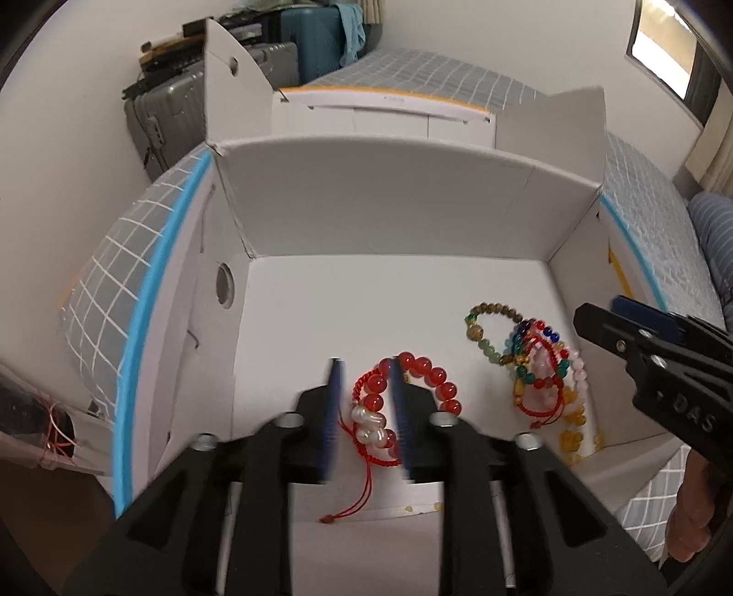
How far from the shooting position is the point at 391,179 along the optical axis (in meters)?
0.188

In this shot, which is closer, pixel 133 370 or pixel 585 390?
pixel 133 370

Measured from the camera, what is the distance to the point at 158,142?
1.384 ft

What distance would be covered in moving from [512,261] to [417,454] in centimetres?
26.5

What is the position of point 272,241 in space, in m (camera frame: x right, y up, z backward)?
(-0.080, 0.051, -0.232)

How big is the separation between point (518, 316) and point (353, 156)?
19.4 centimetres

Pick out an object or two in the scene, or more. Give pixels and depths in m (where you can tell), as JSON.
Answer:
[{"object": "bright window", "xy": [664, 55]}, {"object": "grey suitcase", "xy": [169, 119], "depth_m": 0.372}, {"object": "white box", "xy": [390, 206], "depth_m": 0.210}, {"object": "beige curtain", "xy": [714, 151]}]

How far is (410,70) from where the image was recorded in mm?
687

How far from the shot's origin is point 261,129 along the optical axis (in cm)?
27.2

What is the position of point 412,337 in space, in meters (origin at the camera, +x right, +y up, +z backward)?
(0.038, -0.029, -0.221)

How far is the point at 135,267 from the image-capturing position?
98 millimetres

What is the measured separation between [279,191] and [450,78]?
2.885 ft

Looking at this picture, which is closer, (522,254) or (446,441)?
(446,441)

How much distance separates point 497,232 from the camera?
239 mm

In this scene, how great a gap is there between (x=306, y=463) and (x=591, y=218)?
299 mm

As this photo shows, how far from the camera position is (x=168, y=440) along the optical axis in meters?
0.096

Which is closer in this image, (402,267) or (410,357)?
(410,357)

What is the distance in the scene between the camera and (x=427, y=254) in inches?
10.34
